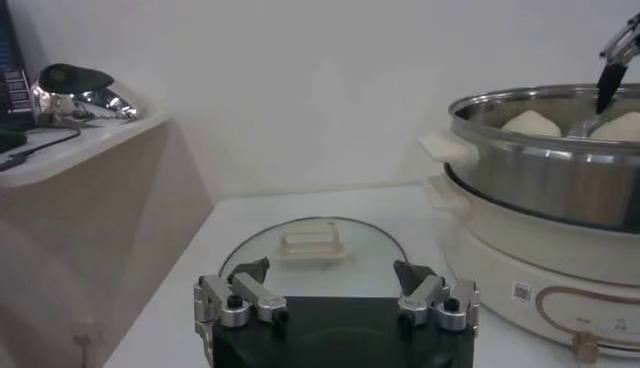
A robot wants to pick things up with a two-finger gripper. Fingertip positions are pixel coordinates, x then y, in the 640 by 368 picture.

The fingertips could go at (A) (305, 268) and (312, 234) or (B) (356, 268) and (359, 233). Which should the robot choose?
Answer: A

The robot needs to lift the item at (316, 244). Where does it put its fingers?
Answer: [[339, 263], [344, 237]]

